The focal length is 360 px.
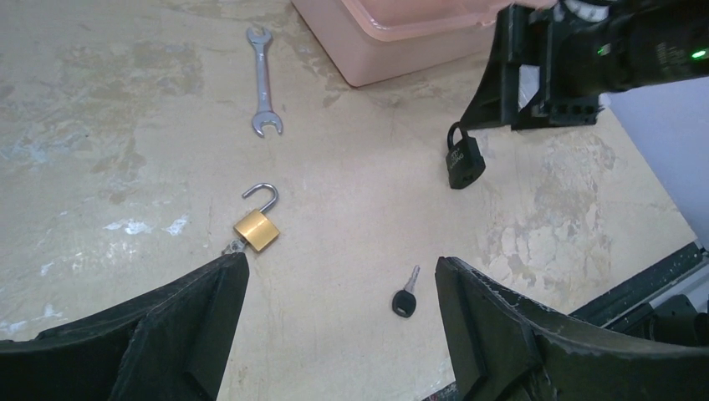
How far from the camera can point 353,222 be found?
0.419 metres

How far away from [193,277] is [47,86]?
0.404m

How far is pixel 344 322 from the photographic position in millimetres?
371

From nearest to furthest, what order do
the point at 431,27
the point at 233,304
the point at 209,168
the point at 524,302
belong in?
the point at 524,302, the point at 233,304, the point at 209,168, the point at 431,27

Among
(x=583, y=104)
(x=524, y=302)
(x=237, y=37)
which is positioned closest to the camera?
(x=524, y=302)

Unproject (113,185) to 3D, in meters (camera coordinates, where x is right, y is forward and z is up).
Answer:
(-0.244, 0.351, 0.018)

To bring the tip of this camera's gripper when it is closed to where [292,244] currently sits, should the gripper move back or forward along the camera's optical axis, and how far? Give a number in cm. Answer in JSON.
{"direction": "forward", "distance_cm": 23.7}

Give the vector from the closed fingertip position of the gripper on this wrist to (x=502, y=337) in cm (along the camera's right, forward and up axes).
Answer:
(4.1, -6.5, -0.7)

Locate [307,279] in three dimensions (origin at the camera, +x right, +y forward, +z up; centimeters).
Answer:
(-5.5, 37.6, -7.9)

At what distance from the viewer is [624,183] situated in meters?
0.612

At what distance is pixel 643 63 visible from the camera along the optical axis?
0.813 ft

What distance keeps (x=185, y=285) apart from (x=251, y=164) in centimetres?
32.0

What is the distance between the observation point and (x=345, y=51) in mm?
457

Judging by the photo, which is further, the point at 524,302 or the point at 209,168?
the point at 209,168

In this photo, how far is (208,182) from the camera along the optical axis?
0.383m

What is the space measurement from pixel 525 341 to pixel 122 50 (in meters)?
0.503

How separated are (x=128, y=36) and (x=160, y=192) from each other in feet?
0.686

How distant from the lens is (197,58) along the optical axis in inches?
17.31

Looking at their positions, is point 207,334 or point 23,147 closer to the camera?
point 207,334

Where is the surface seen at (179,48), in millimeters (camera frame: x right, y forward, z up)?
(-222, 437, 190)

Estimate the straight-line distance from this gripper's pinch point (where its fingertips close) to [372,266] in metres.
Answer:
0.262

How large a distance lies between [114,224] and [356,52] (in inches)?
12.72

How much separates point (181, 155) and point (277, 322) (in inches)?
8.07

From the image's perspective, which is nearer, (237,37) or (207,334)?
(207,334)

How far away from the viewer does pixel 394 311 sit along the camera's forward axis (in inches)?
15.37

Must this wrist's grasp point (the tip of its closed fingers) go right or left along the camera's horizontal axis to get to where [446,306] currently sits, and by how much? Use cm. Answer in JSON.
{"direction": "right", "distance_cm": 4.0}

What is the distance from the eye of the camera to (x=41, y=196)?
1.076 feet
